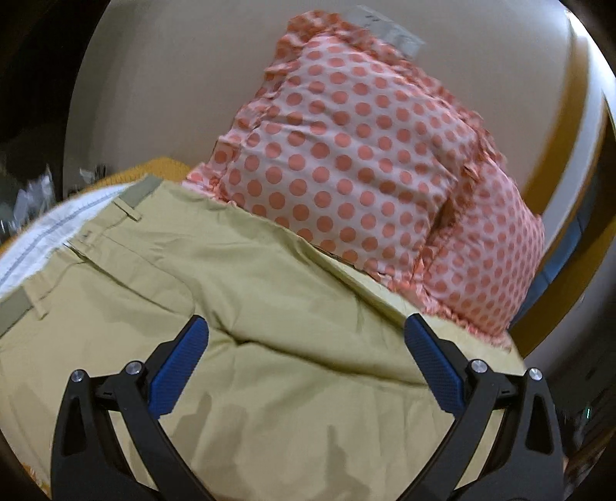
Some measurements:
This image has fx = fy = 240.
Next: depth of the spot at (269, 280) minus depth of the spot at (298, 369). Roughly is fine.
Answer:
roughly 9 cm
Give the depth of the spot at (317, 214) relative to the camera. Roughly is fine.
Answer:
roughly 39 cm
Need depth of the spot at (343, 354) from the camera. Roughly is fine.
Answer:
roughly 22 cm
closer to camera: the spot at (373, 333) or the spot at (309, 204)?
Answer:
the spot at (373, 333)
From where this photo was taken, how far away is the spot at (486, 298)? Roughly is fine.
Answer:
roughly 44 cm
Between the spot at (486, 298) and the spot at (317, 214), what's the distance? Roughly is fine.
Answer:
roughly 45 cm
